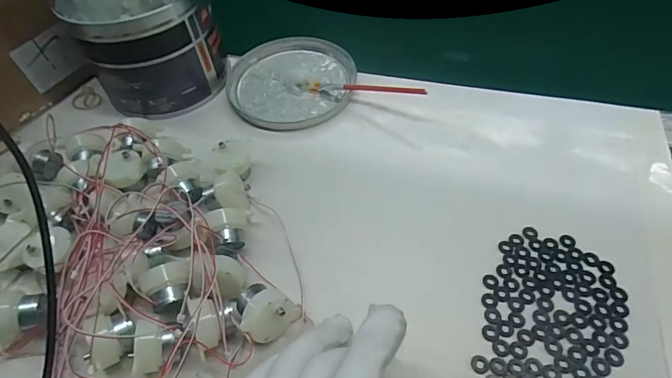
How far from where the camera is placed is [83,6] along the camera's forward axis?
0.391 metres

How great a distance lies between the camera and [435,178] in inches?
13.17

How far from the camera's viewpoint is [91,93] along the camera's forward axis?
0.424 m

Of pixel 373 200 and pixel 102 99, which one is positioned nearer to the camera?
pixel 373 200

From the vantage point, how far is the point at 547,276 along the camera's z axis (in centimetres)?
27.5

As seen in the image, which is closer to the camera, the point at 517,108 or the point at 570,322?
the point at 570,322

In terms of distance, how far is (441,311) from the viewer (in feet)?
0.870

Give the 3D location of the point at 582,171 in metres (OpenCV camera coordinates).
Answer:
(0.203, -0.014, 0.330)

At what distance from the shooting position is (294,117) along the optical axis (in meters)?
0.389

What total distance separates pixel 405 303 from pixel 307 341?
0.249 feet

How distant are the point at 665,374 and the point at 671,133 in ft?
0.698

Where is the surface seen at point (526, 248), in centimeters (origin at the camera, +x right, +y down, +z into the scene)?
(13.8, 4.3, 28.9)

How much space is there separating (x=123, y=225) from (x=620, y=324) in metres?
0.340

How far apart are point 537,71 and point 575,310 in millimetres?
850

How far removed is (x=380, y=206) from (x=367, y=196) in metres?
0.014

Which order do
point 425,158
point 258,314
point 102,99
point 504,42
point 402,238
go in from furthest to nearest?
point 504,42 > point 102,99 > point 425,158 > point 402,238 > point 258,314

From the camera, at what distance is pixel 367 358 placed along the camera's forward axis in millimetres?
194

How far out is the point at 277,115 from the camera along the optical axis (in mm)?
393

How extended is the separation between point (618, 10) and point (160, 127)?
35.94 inches

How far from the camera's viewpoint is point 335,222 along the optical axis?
314mm

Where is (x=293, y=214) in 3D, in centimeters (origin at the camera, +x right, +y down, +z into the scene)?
(-3.3, 2.0, 31.4)

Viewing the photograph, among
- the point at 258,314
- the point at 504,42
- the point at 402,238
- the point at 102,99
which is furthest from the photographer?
the point at 504,42

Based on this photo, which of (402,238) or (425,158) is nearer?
(402,238)
